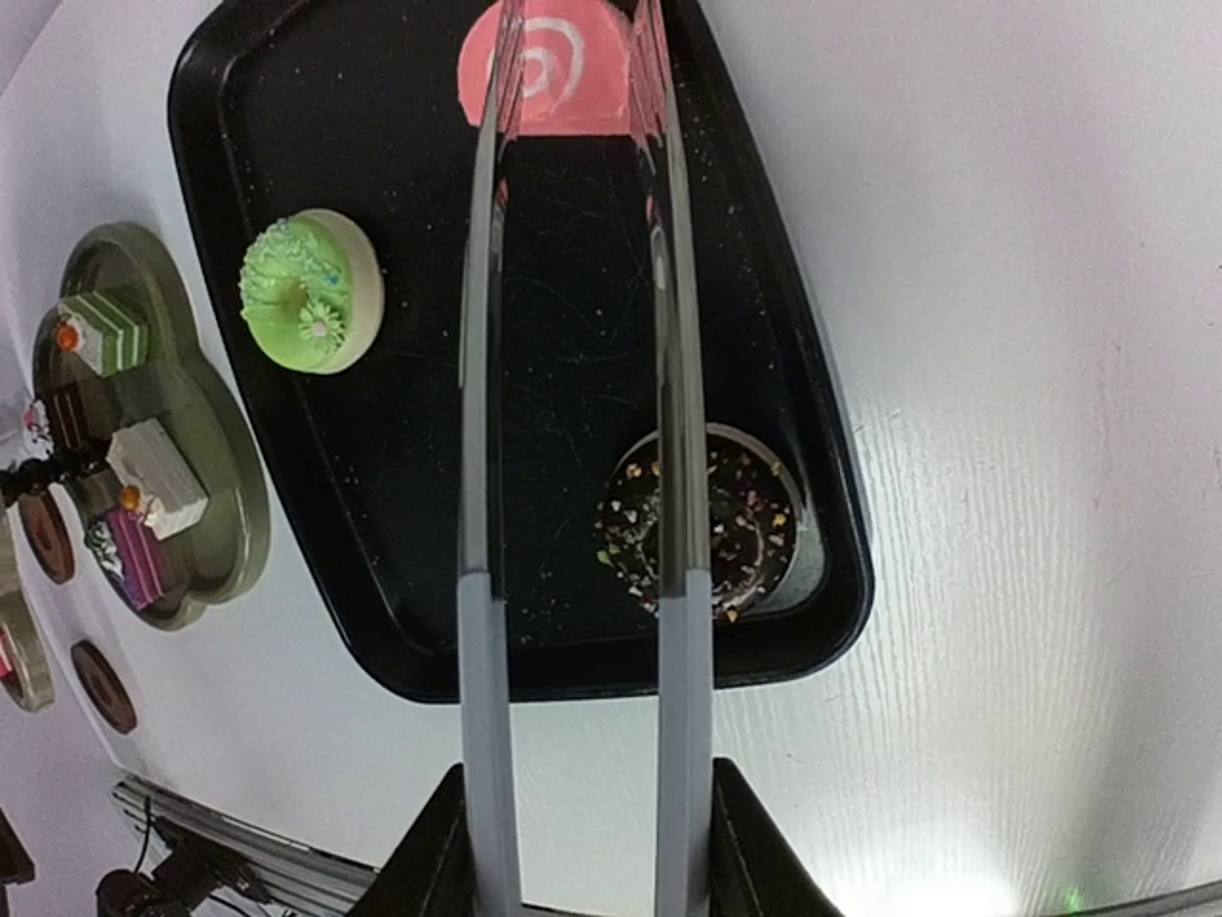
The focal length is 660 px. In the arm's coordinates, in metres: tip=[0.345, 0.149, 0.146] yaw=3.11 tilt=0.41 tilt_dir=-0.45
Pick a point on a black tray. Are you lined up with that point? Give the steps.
Black tray: at (308, 104)
Going straight down, the gripper lands at: (734, 522)
Error right in the image ≈ -0.190 m
Error up in the image ≈ 0.158 m
Image right, in the arm's axes = (cos(yaw), sin(yaw)) = (cos(3.11), sin(3.11)) = (-1.000, 0.032)
Image up, in the arm's axes = (-sin(yaw), cos(yaw)) = (-0.032, -1.000)
Move = error right × image right + error up × image up = -0.190 × (-1.000, 0.032) + 0.158 × (-0.032, -1.000) = (0.185, -0.164) m
Target = tip + move = (0.345, 0.149) + (0.185, -0.164) = (0.530, -0.015) m
Distance to move = √(0.185² + (-0.164)²) = 0.247 m
Lined up (within 0.02 m)? 0.247 ≥ 0.02, so no
